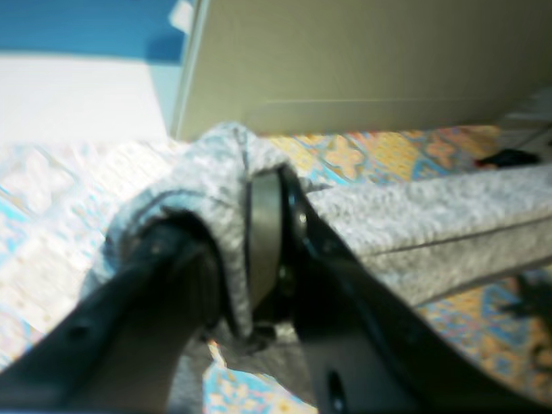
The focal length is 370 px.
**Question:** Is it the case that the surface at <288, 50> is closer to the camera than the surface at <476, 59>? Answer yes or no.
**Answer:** Yes.

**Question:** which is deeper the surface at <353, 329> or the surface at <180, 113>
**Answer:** It's the surface at <180, 113>.

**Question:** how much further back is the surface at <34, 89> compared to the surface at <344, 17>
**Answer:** Looks like 2.8 inches.

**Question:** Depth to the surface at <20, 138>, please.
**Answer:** About 19.1 inches.

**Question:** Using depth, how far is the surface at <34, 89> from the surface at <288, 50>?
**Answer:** Just about 14.9 inches.

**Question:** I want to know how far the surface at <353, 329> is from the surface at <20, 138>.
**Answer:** approx 22.3 inches

